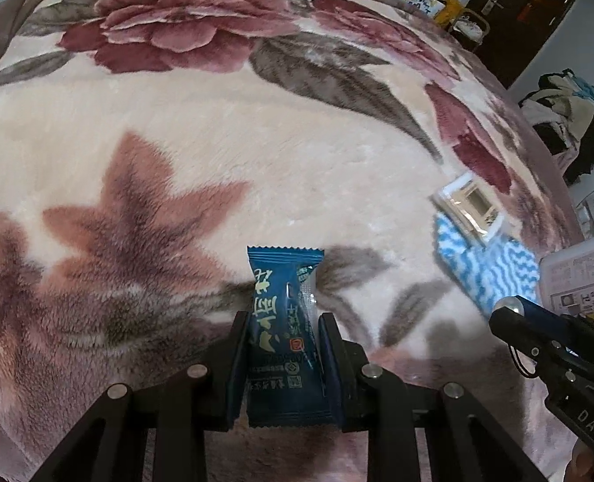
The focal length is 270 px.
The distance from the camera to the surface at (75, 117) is 0.184m.
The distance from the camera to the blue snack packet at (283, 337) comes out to 0.101m.
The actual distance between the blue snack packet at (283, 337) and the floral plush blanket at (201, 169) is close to 0.154m.
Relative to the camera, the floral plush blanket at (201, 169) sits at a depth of 0.201m.
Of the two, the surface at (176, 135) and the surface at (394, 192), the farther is the surface at (394, 192).
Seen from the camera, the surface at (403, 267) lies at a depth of 0.215m.
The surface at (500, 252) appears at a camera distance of 0.230m.
